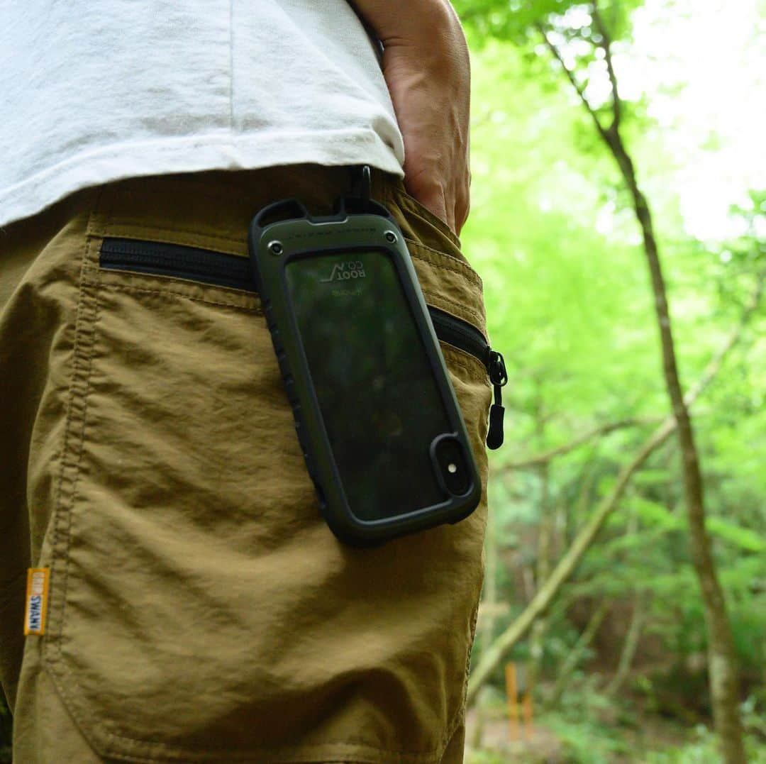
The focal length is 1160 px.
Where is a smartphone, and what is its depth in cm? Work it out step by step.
Pixel: (362, 371)
Edge pixels: (294, 199), (417, 530)
Apparent span = √((417 − 294)² + (530 − 199)²) = 353 px
True span ≈ 16.0 cm
Depth = focal length × true span ÷ apparent span = 1160 × 16.0 ÷ 353 = 52.6 cm
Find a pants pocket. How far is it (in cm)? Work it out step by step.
Pixel: (240, 534)
Edge pixels: (111, 198), (327, 760)
Apparent span = √((327 − 111)² + (760 − 198)²) = 602 px
True span ≈ 25.8 cm
Depth = focal length × true span ÷ apparent span = 1160 × 25.8 ÷ 602 = 49.7 cm
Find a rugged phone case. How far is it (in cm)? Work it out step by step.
Pixel: (269, 277)
Edge pixels: (297, 201), (398, 535)
Apparent span = √((398 − 297)² + (535 − 201)²) = 349 px
True span ≈ 15.7 cm
Depth = focal length × true span ÷ apparent span = 1160 × 15.7 ÷ 349 = 52.2 cm
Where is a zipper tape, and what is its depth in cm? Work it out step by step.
Pixel: (242, 279)
Edge pixels: (108, 237), (506, 374)
Apparent span = √((506 − 108)² + (374 − 237)²) = 421 px
True span ≈ 19.2 cm
Depth = focal length × true span ÷ apparent span = 1160 × 19.2 ÷ 421 = 52.9 cm
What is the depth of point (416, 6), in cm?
61.8
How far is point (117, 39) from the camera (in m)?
0.54
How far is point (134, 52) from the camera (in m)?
0.54
